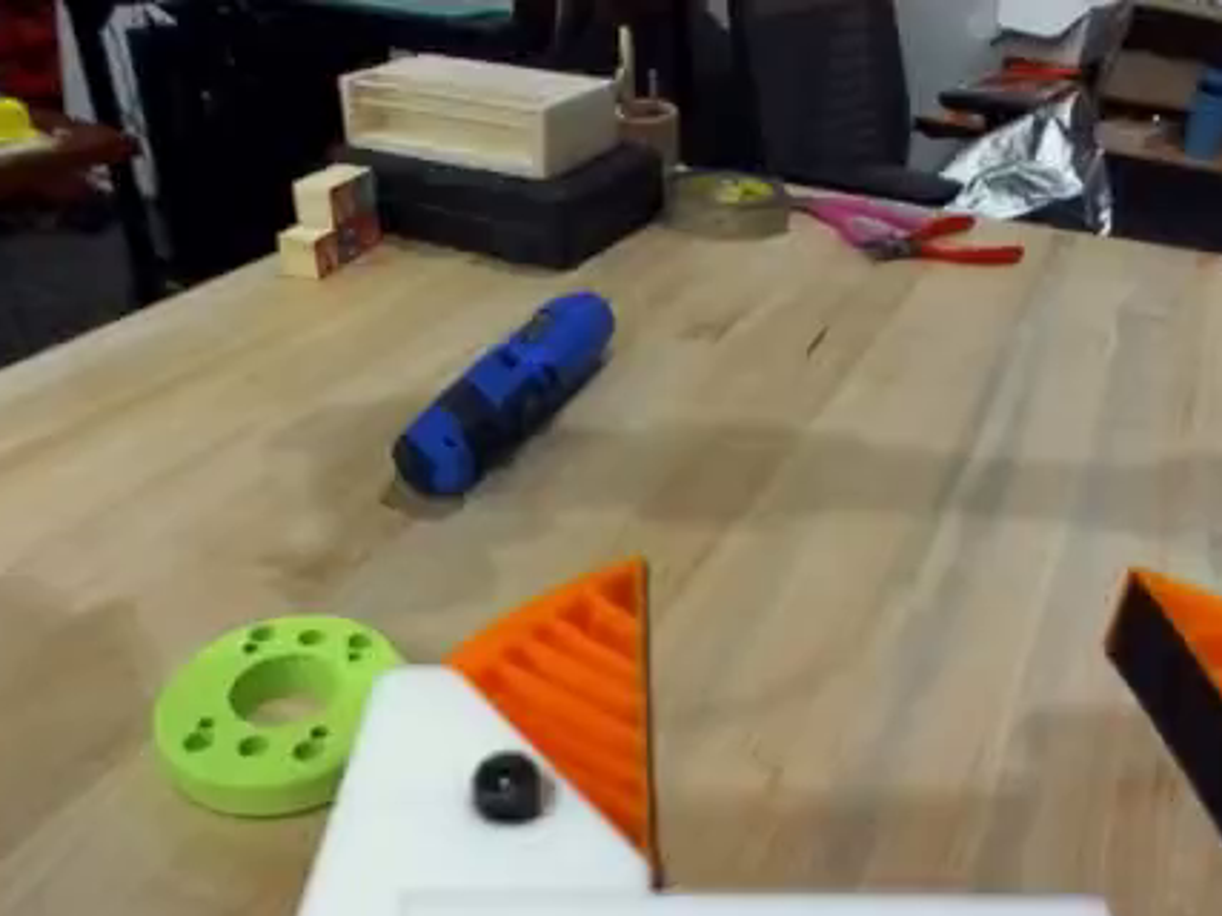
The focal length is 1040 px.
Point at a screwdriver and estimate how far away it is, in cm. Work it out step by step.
Pixel: (499, 393)
Endpoints: (477, 358), (536, 427)
Apparent size = sqrt((536 - 477)^2 + (427 - 358)^2) = 91 px
Actual size ≈ 5.0 cm
Depth = focal length * actual size / apparent size = 1040 * 5.0 / 91 = 57.1 cm
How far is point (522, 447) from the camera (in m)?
0.564
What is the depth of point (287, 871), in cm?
33.6
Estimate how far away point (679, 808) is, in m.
0.362
